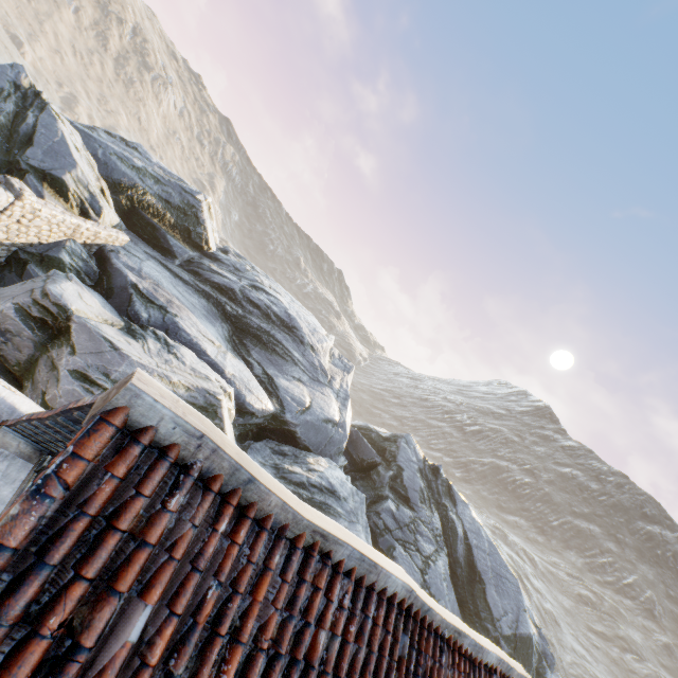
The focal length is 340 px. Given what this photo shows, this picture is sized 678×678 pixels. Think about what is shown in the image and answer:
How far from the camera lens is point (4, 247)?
407 inches

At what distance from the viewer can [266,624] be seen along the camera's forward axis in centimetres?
231

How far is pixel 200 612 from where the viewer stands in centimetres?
200

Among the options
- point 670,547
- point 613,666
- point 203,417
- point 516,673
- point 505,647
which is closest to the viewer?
point 203,417

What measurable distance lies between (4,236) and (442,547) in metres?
22.2

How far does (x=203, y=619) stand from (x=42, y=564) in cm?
96

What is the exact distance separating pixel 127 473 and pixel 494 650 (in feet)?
19.0

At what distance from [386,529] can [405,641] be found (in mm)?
14845

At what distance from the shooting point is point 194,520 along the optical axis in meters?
2.05

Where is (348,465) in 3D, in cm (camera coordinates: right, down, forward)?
(57, 807, 2161)

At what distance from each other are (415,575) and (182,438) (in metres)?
17.5

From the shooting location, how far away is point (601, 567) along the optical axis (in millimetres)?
64250

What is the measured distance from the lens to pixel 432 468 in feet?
73.7

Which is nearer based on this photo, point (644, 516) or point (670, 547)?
point (670, 547)

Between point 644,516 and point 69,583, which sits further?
point 644,516

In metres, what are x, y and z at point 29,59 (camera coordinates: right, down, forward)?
(-58.27, -52.49, 63.75)

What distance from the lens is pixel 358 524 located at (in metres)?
14.7

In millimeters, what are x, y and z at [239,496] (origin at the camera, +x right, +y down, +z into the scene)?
(-684, 1087, 2342)

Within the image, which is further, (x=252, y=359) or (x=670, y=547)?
(x=670, y=547)

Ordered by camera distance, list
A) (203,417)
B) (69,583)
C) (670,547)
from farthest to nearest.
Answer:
(670,547) → (203,417) → (69,583)

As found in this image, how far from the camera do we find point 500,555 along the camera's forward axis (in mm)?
19797

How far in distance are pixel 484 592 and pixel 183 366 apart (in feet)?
61.1

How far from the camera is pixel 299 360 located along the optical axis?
19328mm
